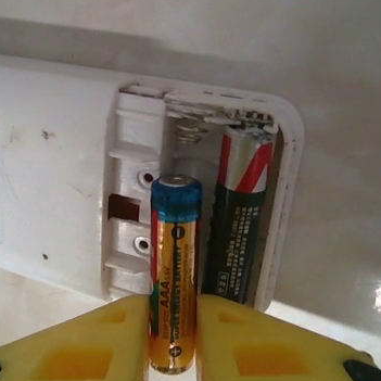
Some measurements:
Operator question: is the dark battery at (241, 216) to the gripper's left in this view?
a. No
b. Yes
a
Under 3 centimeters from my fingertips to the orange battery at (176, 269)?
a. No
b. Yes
b
